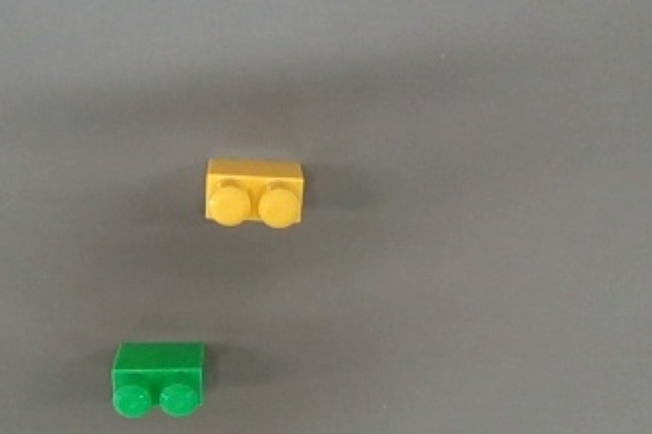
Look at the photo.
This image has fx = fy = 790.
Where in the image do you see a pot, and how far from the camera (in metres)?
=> Can't see any pot.
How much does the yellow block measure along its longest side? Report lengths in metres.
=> 0.063 m.
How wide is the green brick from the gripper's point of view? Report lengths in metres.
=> 0.065 m.
